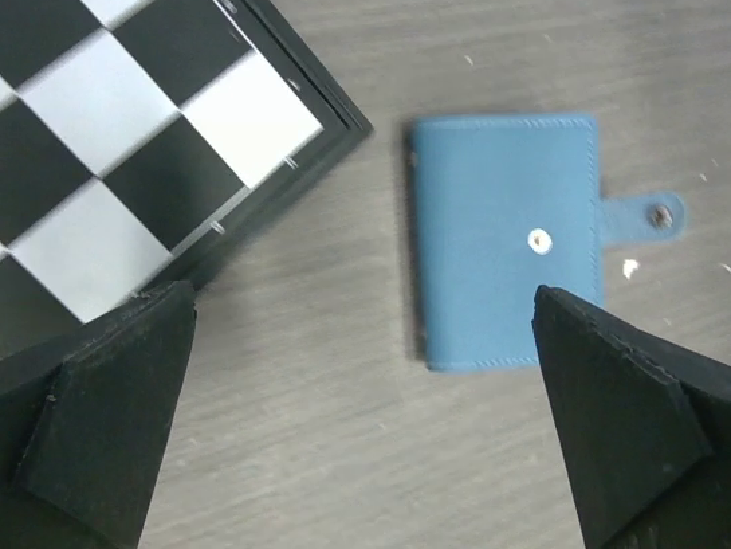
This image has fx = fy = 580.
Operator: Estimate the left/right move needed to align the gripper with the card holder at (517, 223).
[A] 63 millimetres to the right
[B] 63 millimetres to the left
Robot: A
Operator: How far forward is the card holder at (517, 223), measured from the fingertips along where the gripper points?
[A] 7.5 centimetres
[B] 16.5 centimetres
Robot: A
